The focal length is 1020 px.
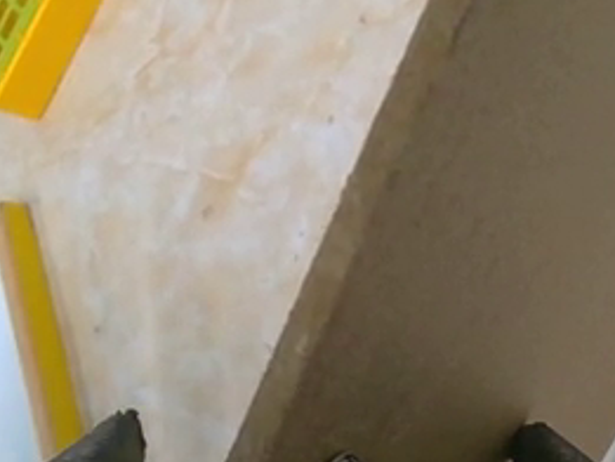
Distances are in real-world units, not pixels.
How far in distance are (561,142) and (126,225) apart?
1.495 feet

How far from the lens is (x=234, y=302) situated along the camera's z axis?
0.50 meters

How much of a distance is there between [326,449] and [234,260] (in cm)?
40.2

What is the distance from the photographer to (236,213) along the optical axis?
19.99 inches

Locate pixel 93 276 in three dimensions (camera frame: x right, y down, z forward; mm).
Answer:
(-118, 26, 573)

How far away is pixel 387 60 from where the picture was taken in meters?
0.46

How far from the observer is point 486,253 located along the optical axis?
11.8 cm

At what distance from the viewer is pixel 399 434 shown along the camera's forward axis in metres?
0.12

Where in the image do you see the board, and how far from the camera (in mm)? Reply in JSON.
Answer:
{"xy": [611, 34], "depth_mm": 125}

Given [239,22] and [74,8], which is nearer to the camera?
[239,22]

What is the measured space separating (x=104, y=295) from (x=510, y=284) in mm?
459

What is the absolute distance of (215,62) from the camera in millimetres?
534

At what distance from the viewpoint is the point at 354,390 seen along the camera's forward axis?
0.10 meters

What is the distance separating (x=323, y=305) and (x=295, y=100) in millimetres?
406

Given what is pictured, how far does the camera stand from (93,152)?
589 mm

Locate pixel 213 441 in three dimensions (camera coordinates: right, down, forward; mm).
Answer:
(-45, 104, 496)
